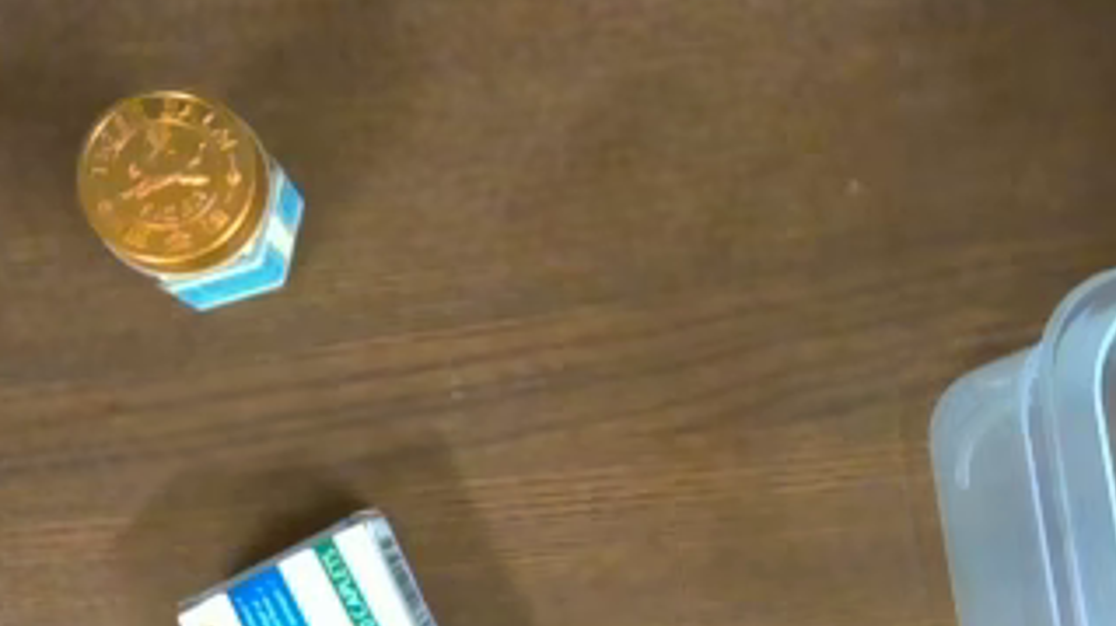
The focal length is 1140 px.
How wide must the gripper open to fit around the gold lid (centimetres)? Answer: 3.9
